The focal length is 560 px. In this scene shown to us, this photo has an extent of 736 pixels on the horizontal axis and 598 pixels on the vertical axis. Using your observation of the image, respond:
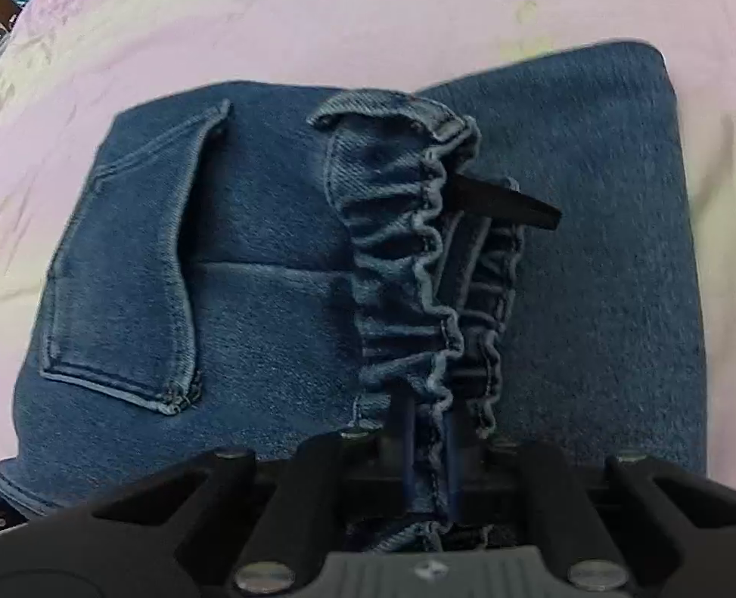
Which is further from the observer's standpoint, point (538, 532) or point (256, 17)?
point (256, 17)

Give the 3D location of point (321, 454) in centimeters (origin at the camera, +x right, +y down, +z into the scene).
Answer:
(-0.8, 2.6, 9.2)

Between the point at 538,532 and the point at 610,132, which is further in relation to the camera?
the point at 610,132

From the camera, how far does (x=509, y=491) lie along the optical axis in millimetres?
87

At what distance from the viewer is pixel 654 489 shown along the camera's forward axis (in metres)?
0.072

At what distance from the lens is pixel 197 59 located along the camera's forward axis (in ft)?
1.489

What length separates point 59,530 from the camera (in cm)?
6.3

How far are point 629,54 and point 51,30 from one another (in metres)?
0.953

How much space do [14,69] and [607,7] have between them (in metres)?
0.965

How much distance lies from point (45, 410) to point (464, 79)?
10.29 inches

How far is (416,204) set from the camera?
0.430ft

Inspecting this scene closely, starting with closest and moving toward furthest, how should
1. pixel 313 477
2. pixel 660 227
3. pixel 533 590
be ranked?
pixel 533 590, pixel 313 477, pixel 660 227

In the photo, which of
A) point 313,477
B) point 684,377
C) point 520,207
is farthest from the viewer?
point 684,377

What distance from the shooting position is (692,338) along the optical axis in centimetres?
17.5

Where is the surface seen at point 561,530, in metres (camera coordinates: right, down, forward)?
(0.024, 0.030, 0.064)

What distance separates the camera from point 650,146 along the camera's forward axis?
20.7 cm

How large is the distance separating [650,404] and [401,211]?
11.4 centimetres

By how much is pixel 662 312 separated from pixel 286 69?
301 millimetres

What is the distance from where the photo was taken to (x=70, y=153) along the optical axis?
0.521 m

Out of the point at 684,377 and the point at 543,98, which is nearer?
the point at 684,377

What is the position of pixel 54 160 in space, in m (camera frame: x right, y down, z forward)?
(-0.348, -0.146, 0.538)

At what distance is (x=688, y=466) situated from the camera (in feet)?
0.523

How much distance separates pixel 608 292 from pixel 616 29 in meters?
0.155
